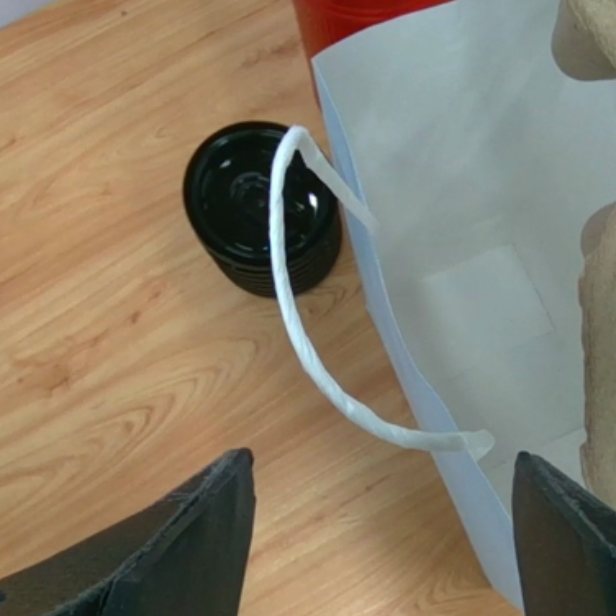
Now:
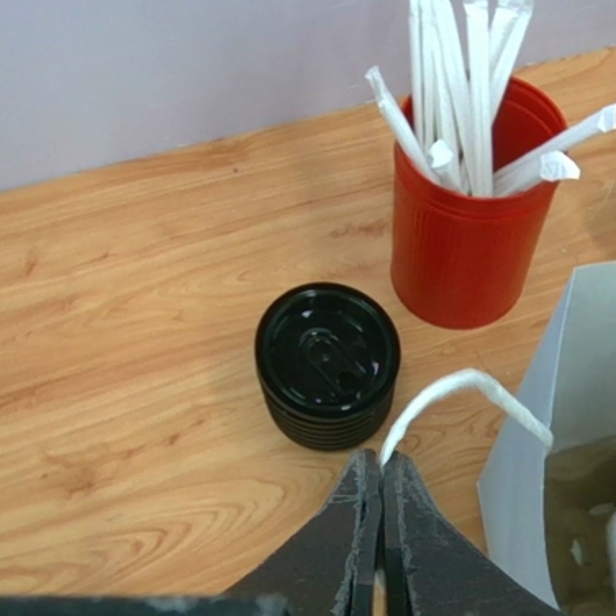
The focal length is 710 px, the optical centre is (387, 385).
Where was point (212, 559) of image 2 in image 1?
[202, 423]
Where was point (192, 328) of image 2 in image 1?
[123, 200]
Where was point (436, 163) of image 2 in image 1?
out of view
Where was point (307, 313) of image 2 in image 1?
[227, 162]
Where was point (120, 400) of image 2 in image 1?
[71, 290]
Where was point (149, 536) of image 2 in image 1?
[137, 415]
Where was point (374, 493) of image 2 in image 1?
on the gripper
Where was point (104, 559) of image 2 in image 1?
[100, 445]
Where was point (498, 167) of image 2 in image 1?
out of view
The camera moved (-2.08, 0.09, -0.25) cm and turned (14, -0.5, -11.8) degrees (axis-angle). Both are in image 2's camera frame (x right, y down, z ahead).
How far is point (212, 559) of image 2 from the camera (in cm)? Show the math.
Same point in image 1: (202, 423)
Lens distortion: small
Without the rotation = (202, 423) rotated by (-14, 0.5, 11.8) degrees = (180, 561)
Parallax in x = 180 - 212 = -32 px
Pixels from centre = 180 - 387 = -207 px
Depth = (focal length · move right - pixels from centre · move ahead) / parallax = (710 · (-2.08) - (-207) · (-0.25)) / (-32) = (-1476.8 - 51.75) / (-32) = -1528.55 / (-32) = 47.8 cm
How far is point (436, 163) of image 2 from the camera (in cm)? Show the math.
Same point in image 1: out of view, so can't triangulate
Estimated depth ≈ 43.0 cm
